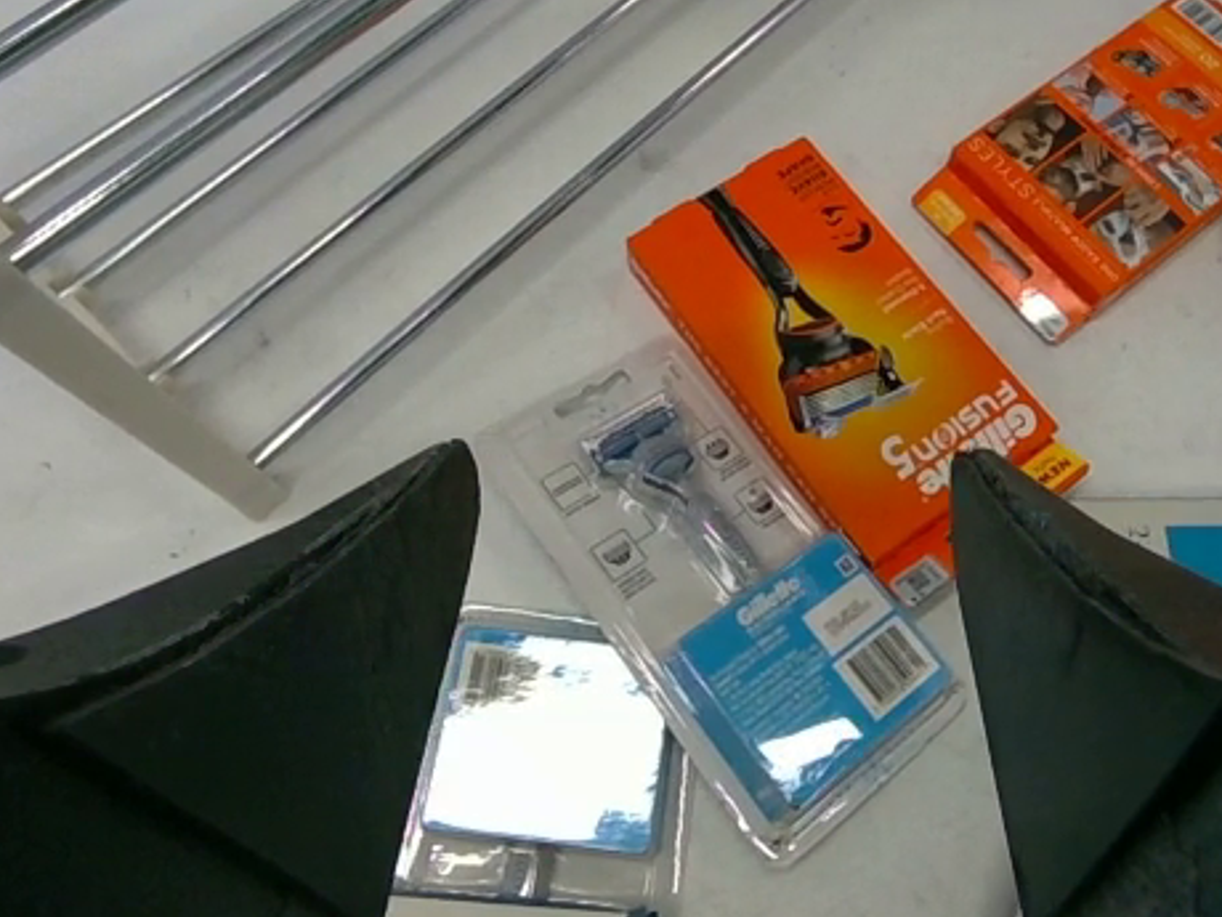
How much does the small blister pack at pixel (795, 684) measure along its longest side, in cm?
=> close to 19.8 cm
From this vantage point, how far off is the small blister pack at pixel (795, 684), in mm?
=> 370 mm from the camera.
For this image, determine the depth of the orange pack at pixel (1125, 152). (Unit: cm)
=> Roughly 48.5 cm from the viewpoint.
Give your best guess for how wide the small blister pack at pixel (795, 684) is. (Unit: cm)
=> That'd be about 9.2 cm.
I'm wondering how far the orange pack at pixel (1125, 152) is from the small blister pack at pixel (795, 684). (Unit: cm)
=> Around 28.7 cm.
